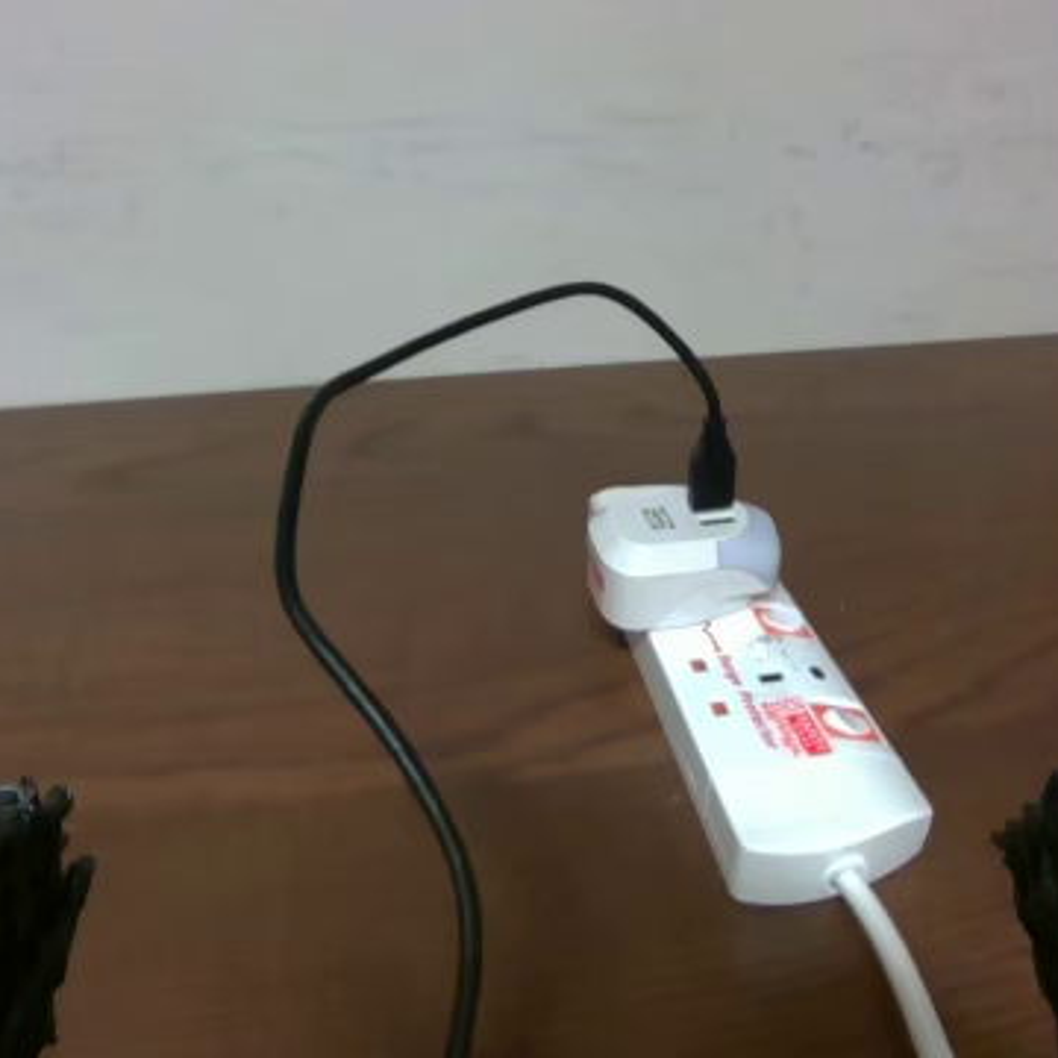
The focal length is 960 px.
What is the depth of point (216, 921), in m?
0.281
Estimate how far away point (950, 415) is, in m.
0.559
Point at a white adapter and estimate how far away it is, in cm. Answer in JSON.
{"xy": [683, 562], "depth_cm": 33.9}
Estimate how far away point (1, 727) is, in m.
0.355
